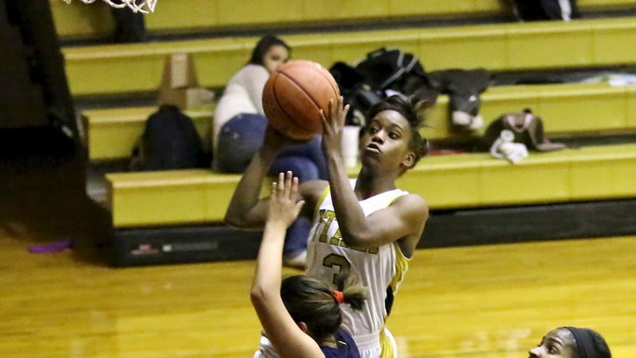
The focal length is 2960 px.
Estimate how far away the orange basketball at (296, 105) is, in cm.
823.7
